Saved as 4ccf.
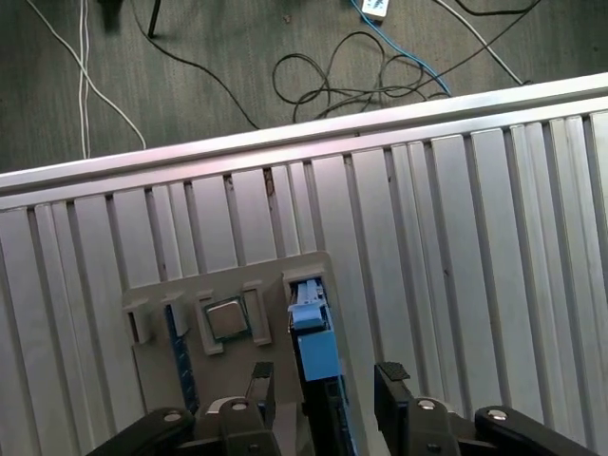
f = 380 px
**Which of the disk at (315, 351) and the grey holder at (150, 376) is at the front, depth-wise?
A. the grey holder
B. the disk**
B.

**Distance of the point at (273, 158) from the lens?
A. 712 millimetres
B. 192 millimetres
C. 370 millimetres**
C.

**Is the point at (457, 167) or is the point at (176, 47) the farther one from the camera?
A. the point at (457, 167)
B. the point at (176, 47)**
B.

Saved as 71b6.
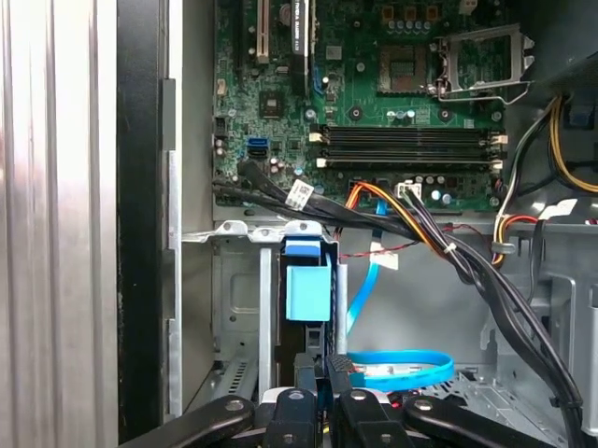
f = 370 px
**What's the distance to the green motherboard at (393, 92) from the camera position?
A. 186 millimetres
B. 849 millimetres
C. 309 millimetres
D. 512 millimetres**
C.

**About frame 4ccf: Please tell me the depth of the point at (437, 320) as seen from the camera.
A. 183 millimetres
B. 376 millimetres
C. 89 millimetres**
B.

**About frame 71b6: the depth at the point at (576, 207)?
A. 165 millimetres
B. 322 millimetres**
B.

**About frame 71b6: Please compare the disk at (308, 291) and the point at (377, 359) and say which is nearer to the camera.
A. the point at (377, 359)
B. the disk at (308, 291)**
B.

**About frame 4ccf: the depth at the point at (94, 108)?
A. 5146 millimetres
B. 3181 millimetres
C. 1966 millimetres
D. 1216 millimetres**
D.

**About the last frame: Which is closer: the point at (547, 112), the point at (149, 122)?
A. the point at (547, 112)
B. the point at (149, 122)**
B.

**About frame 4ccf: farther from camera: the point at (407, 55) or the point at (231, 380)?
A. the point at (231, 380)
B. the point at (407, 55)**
B.

